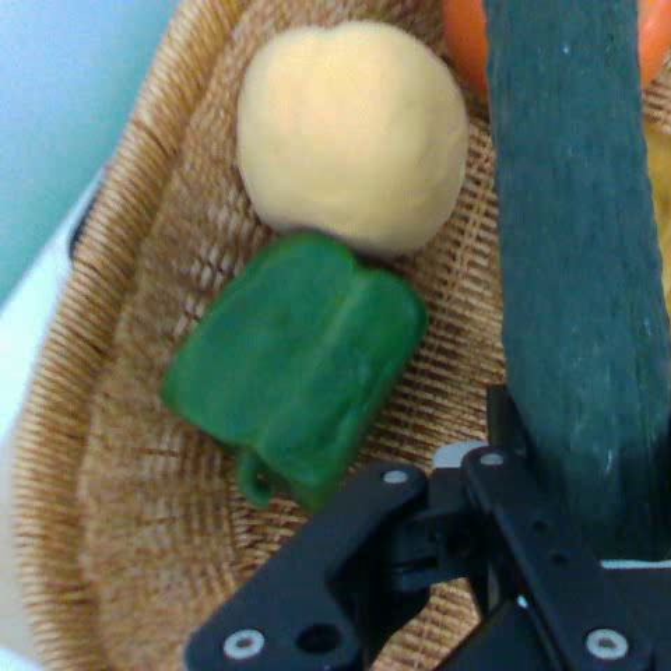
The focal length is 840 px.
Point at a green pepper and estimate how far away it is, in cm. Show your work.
Pixel: (302, 362)
Opposite edges: (237, 454), (355, 256)
Size in pixels = √((355 − 237)² + (454 − 256)²) = 230 px
True size ≈ 7.3 cm
Depth = focal length × true size ÷ size in pixels = 840 × 7.3 ÷ 230 = 26.7 cm
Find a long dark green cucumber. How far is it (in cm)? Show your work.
Pixel: (580, 253)
Opposite edges: (502, 283), (661, 274)
Size in pixels = √((661 − 502)² + (283 − 274)²) = 159 px
True size ≈ 3.2 cm
Depth = focal length × true size ÷ size in pixels = 840 × 3.2 ÷ 159 = 16.9 cm
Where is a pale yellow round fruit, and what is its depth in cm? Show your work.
Pixel: (348, 134)
Opposite edges: (237, 101), (464, 162)
Size in pixels = √((464 − 237)² + (162 − 101)²) = 235 px
True size ≈ 7.7 cm
Depth = focal length × true size ÷ size in pixels = 840 × 7.7 ÷ 235 = 27.5 cm
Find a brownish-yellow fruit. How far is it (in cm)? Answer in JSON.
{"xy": [670, 210], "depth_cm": 27.5}
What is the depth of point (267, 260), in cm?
27.2
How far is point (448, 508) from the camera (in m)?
0.142
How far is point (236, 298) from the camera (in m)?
0.266
